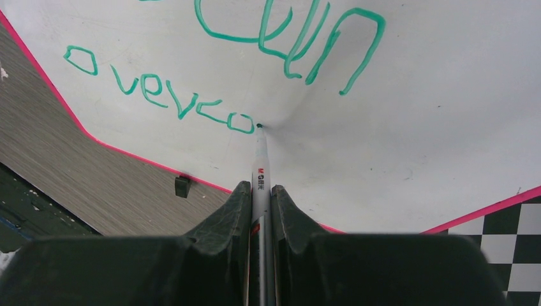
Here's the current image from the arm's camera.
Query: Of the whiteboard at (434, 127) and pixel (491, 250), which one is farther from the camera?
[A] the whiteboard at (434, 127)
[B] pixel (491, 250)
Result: [B]
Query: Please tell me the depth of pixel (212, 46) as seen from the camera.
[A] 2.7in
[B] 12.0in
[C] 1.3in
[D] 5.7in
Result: [D]
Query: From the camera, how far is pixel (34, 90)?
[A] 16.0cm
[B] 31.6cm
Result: [B]
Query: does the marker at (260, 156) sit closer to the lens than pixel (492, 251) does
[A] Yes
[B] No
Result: [A]
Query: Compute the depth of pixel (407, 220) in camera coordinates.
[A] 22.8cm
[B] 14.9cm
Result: [A]
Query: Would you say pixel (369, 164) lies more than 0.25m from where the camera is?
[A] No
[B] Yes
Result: [A]
